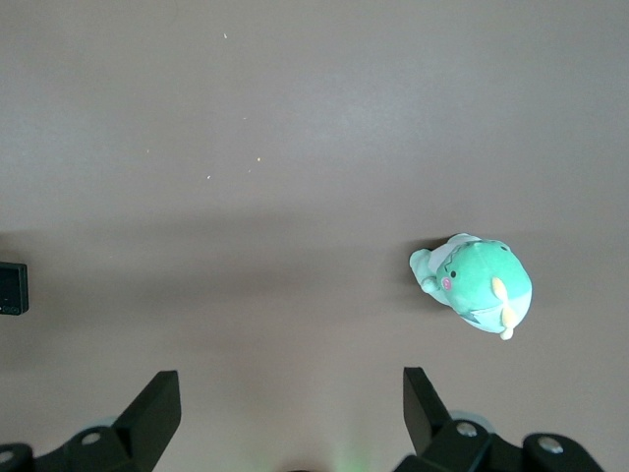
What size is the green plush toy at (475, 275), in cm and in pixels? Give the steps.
Physical span ≈ 14.7 cm
Edges: (437, 248), (526, 311)
Apparent span = √((526 - 437)² + (311 - 248)²) = 109 px
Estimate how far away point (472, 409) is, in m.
0.66
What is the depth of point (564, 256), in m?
0.61
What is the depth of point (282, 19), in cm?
53.3
